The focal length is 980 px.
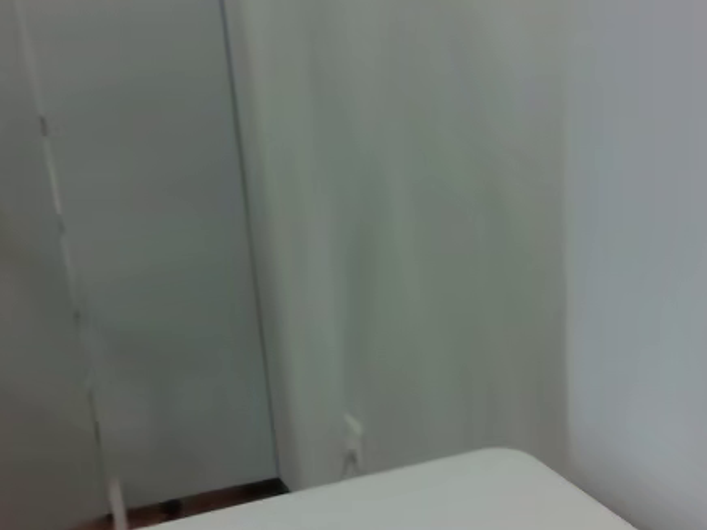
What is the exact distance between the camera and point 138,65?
1.61m

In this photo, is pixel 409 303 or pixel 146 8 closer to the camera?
pixel 409 303

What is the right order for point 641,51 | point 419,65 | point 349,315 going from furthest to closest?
1. point 349,315
2. point 419,65
3. point 641,51

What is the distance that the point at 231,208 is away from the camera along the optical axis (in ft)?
5.48

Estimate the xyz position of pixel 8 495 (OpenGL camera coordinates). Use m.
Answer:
(-0.614, -0.411, -1.751)

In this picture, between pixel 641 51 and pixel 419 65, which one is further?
pixel 419 65

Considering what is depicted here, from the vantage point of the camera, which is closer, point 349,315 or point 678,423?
point 678,423

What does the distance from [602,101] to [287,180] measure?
31.21 inches

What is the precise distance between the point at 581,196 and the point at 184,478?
4.168ft

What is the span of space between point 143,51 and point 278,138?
0.35 metres

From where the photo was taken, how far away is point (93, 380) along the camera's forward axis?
1719 mm

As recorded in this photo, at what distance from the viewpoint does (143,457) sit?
5.800ft

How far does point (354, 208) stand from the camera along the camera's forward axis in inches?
45.76

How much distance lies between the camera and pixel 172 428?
1758 millimetres

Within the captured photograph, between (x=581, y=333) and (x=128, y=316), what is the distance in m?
1.13

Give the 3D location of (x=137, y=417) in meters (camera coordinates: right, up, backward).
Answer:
(-0.386, -0.272, -1.745)

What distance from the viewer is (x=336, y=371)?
52.60 inches

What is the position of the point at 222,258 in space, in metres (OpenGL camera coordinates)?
(-0.225, 0.011, -1.689)

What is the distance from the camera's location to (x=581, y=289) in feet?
2.32

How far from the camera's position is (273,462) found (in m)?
1.80

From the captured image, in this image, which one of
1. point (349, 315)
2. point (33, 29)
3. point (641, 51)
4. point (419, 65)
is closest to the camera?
point (641, 51)

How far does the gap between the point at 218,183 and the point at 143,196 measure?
0.13 metres

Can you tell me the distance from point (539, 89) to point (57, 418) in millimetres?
1252
